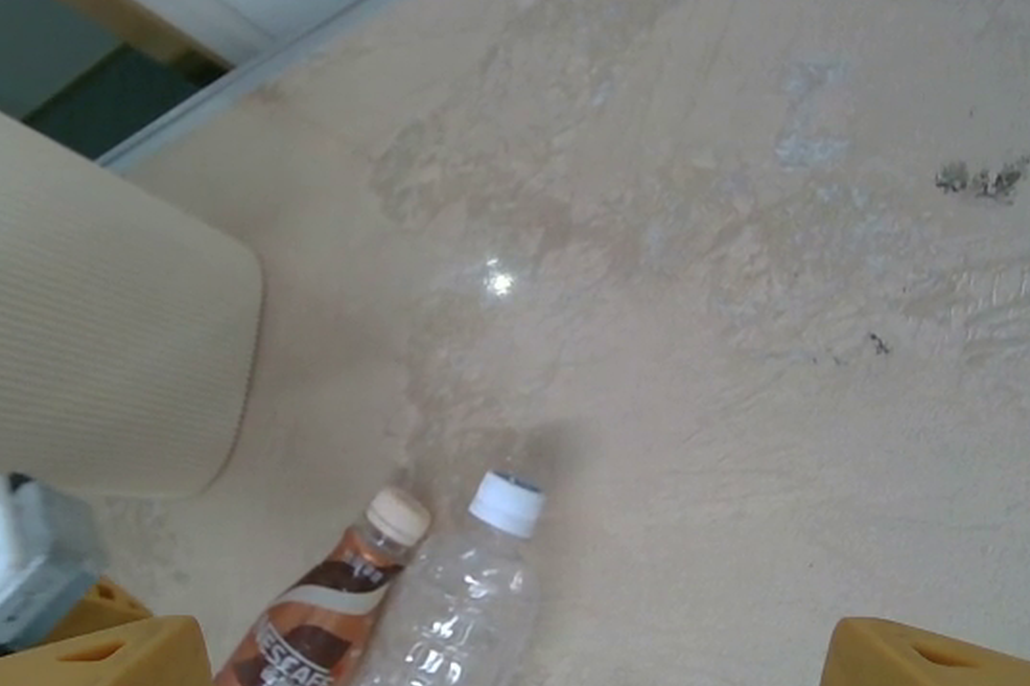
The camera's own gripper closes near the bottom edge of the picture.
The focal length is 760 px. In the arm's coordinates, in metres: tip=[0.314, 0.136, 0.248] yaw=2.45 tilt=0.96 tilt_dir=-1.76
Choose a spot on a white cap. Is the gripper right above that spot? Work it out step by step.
White cap: pixel (507, 501)
Where the gripper would land: (881, 643)
Error right in the picture ~ -0.137 m
Error up in the picture ~ 0.060 m
Picture right, in the arm's axes = (cos(yaw), sin(yaw)) = (cos(2.45), sin(2.45)) = (-0.770, 0.638)
Picture up, in the arm's axes = (-sin(yaw), cos(yaw)) = (-0.638, -0.770)
Move = error right * picture right + error up * picture up = -0.137 * (-0.770, 0.638) + 0.060 * (-0.638, -0.770) = (0.067, -0.134) m
Target = tip + move = (0.314, 0.136) + (0.067, -0.134) = (0.381, 0.002) m
Distance to move = sqrt(0.067**2 + (-0.134)**2) = 0.150 m
Lined up (within 0.02 m)? 0.150 >= 0.02, so no
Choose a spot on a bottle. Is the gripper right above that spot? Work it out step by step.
Bottle: pixel (304, 644)
Where the gripper would land: (881, 643)
Error right in the picture ~ -0.260 m
Error up in the picture ~ -0.001 m
Picture right, in the arm's axes = (cos(yaw), sin(yaw)) = (cos(2.45), sin(2.45)) = (-0.770, 0.638)
Picture up, in the arm's axes = (-sin(yaw), cos(yaw)) = (-0.638, -0.770)
Move = error right * picture right + error up * picture up = -0.260 * (-0.770, 0.638) + (-0.001) * (-0.638, -0.770) = (0.201, -0.165) m
Target = tip + move = (0.314, 0.136) + (0.201, -0.165) = (0.515, -0.029) m
Distance to move = sqrt(0.201**2 + (-0.165)**2) = 0.260 m
Lined up (within 0.02 m)? 0.260 >= 0.02, so no
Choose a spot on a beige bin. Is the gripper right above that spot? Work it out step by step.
Beige bin: pixel (81, 319)
Where the gripper would land: (881, 643)
Error right in the picture ~ -0.377 m
Error up in the picture ~ 0.176 m
Picture right, in the arm's axes = (cos(yaw), sin(yaw)) = (cos(2.45), sin(2.45)) = (-0.770, 0.638)
Picture up, in the arm's axes = (-sin(yaw), cos(yaw)) = (-0.638, -0.770)
Move = error right * picture right + error up * picture up = -0.377 * (-0.770, 0.638) + 0.176 * (-0.638, -0.770) = (0.178, -0.376) m
Target = tip + move = (0.314, 0.136) + (0.178, -0.376) = (0.492, -0.240) m
Distance to move = sqrt(0.178**2 + (-0.376)**2) = 0.416 m
Lined up (within 0.02 m)? 0.416 >= 0.02, so no
